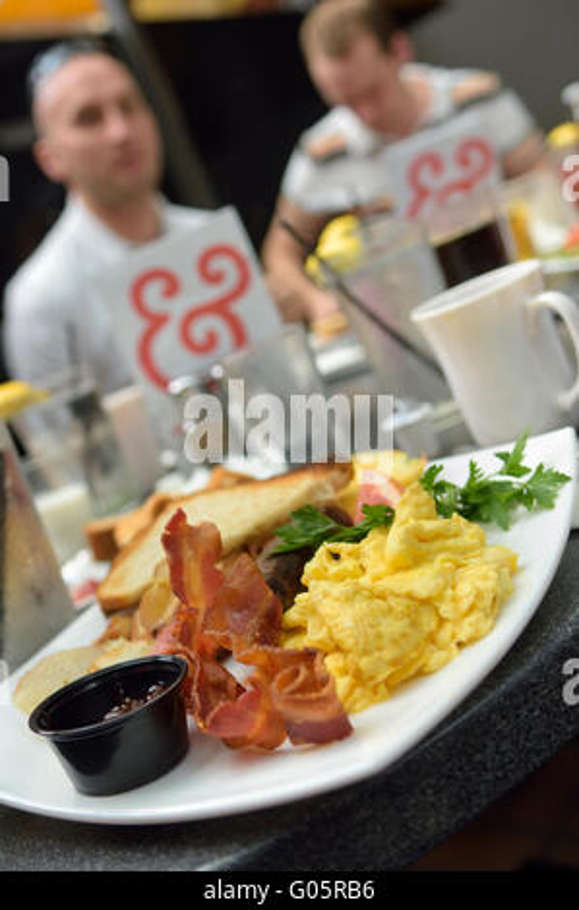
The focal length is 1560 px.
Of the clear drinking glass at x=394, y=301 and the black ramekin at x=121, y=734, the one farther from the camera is the clear drinking glass.
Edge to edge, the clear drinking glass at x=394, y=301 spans 0.067 m.
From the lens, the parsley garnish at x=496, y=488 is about 0.714 m away.
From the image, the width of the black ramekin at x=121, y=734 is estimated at 0.056 m.
